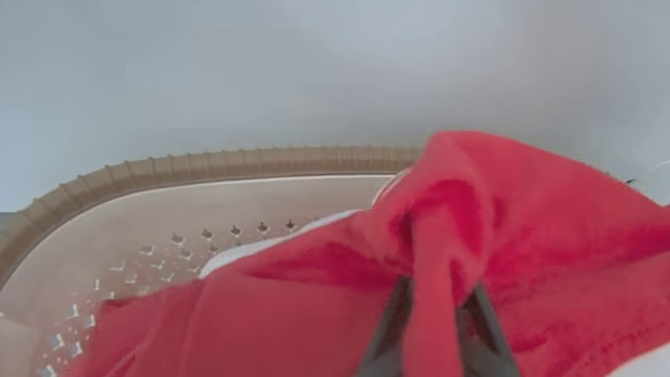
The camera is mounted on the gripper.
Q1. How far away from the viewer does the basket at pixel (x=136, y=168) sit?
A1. about 8.3 in

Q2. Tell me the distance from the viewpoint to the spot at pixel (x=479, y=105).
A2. about 7.8 in

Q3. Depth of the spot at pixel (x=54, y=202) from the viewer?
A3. about 8.1 in

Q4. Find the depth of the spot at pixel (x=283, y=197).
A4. about 8.5 in

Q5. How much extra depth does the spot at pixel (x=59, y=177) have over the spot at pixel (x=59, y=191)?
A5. about 1.9 in

